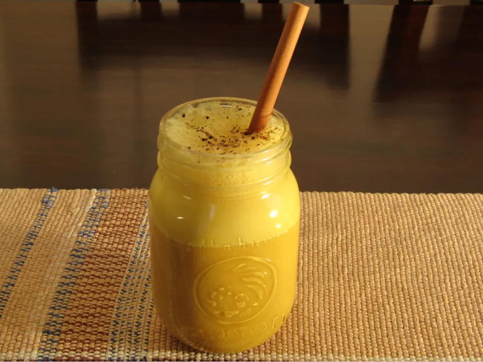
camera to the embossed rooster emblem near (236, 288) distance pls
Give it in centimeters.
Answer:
49.9 cm
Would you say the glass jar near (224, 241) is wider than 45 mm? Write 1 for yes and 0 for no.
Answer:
1
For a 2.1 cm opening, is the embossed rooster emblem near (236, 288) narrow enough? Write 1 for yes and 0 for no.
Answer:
0
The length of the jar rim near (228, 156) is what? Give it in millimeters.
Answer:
69 mm
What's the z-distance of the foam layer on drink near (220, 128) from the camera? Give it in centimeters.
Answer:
50.4 cm
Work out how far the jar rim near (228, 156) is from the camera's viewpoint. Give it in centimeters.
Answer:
46.8 cm
